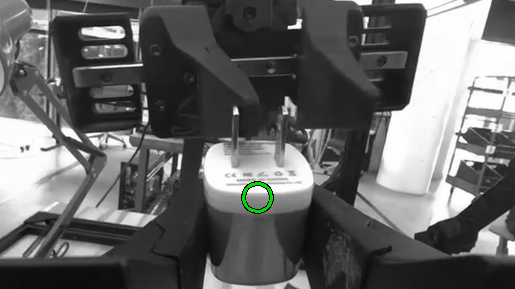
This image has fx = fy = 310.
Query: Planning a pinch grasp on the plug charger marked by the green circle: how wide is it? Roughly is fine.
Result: 3 centimeters
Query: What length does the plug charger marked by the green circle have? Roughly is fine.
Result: 4 centimeters
